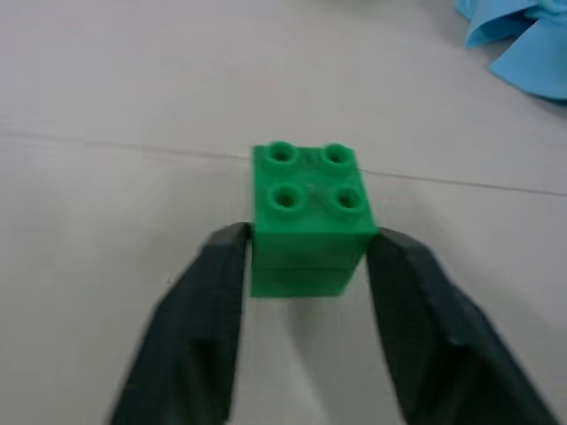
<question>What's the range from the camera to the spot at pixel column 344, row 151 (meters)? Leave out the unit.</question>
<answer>0.11</answer>
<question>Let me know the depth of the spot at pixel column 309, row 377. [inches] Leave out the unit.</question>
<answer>4</answer>
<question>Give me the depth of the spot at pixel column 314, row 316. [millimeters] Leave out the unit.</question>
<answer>105</answer>
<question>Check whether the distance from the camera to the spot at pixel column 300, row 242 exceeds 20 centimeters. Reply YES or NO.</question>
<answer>NO</answer>
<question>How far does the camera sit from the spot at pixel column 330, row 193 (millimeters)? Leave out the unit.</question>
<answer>96</answer>
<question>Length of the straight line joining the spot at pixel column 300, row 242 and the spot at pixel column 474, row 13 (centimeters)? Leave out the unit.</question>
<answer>25</answer>
